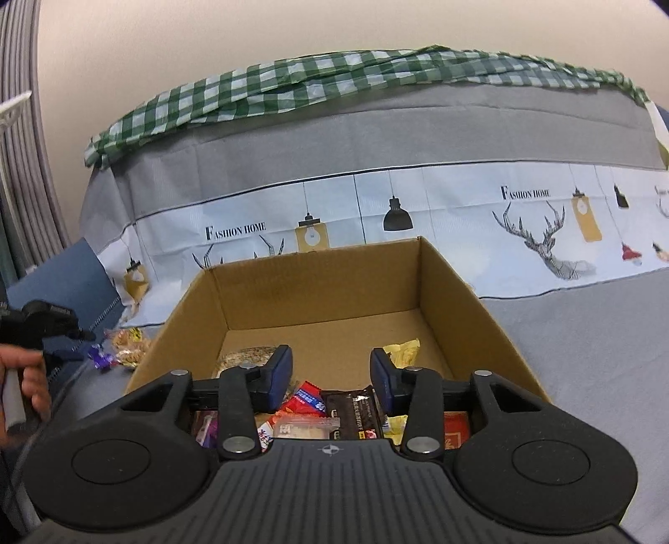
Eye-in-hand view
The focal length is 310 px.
Camera-to-cardboard box at (460, 293) range in cm? Answer: Depth: 27 centimeters.
Give an estimate of the distance between the printed cover at (460, 218) and the spot at pixel (222, 298). (Unit: cm) Answer: They're about 46 centimeters apart.
Checking: how far is the green checked cloth at (335, 80) from my camera right now in cm? Answer: Roughly 54 centimeters from the viewpoint.
